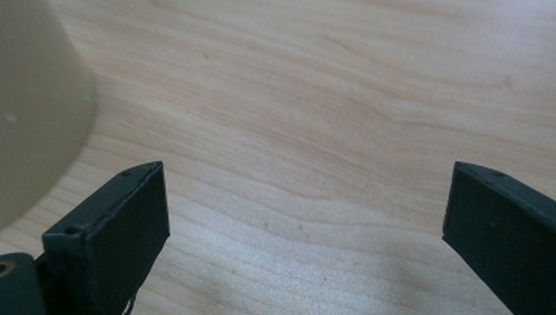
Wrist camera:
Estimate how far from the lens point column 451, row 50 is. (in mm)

176 millimeters

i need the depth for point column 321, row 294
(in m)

0.114 meters

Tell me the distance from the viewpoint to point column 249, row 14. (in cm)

20.0 centimeters

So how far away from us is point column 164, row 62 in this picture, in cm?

18.0 centimeters

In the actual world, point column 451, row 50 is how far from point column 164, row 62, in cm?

15.6 centimeters

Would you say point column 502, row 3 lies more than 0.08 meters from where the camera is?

yes

